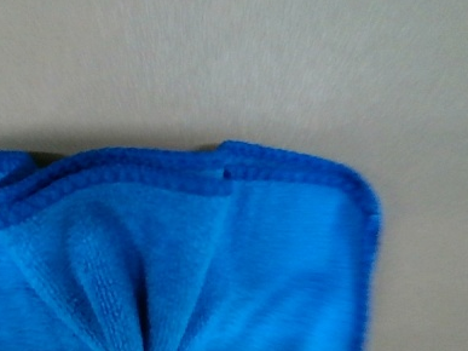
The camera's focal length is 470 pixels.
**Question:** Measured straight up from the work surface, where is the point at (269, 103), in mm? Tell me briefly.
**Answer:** Its height is 0 mm.

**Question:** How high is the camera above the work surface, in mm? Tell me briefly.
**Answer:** The camera is at 159 mm.

